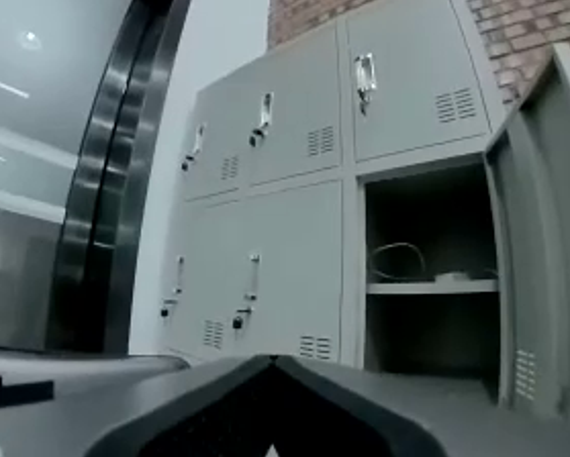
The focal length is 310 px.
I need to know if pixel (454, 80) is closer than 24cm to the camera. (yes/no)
No
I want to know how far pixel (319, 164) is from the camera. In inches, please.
Roughly 25.9in from the viewpoint.
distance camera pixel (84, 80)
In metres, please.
The depth is 0.931m.
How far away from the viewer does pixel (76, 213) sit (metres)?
Pixel (76, 213) sits about 0.894m away.
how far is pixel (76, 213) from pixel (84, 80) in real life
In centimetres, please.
Estimated: 49.2cm.
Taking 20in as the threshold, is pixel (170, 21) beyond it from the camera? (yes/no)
Yes
